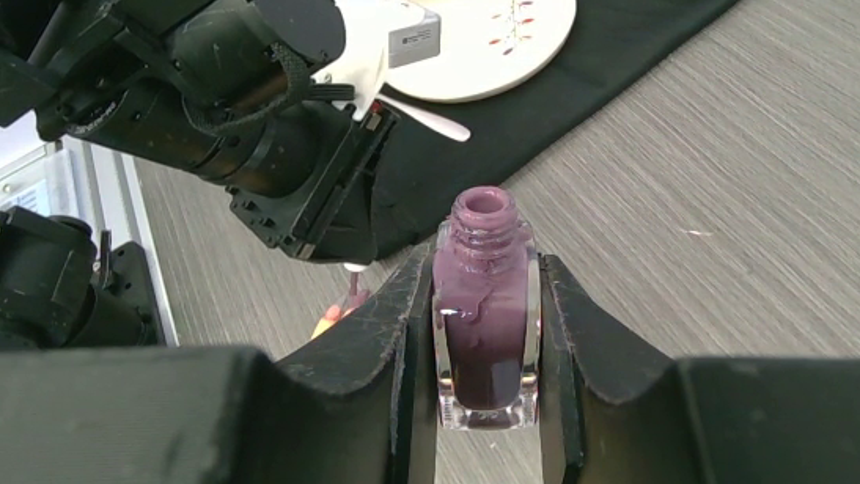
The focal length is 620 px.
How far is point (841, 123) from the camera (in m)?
0.464
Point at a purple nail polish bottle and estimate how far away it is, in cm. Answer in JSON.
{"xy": [486, 269], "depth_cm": 11.8}
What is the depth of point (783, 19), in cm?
53.5
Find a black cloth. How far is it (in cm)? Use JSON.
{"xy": [635, 14], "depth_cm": 56.4}
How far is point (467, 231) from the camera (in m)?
0.116
